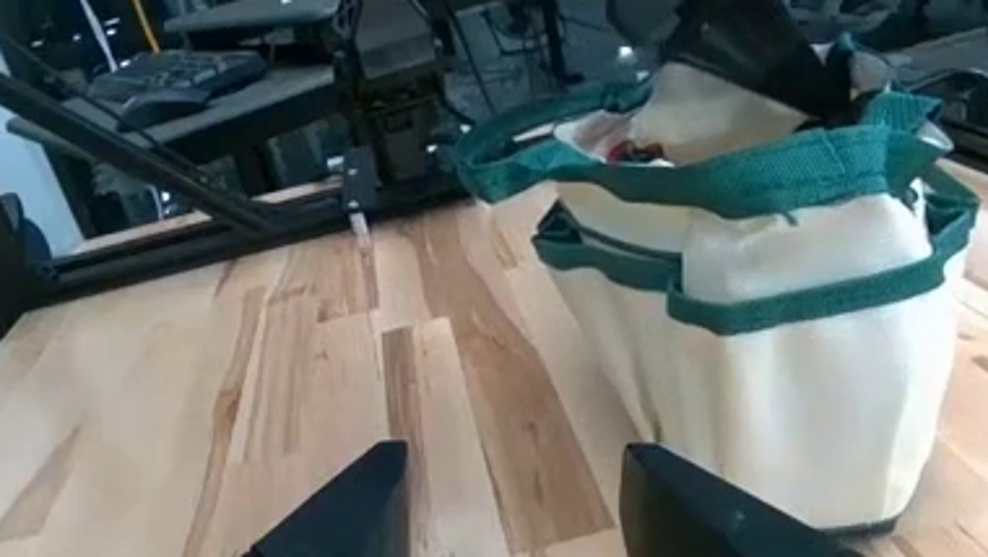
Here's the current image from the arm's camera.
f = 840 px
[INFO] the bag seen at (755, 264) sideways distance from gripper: 0.075 m to the right
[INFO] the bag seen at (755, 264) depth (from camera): 0.232 m
